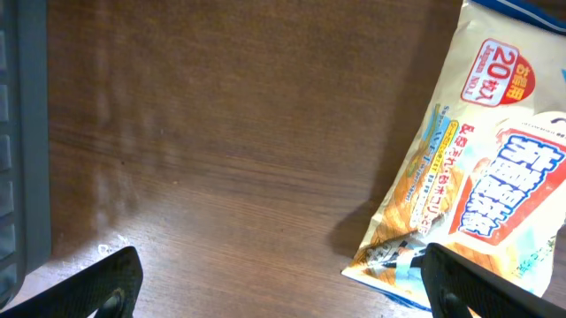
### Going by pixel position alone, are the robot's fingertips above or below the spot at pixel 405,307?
Above.

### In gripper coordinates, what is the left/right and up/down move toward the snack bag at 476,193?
Right by 0.130 m; down by 0.032 m.

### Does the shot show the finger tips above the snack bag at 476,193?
No.

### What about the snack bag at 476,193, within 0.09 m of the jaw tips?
No.

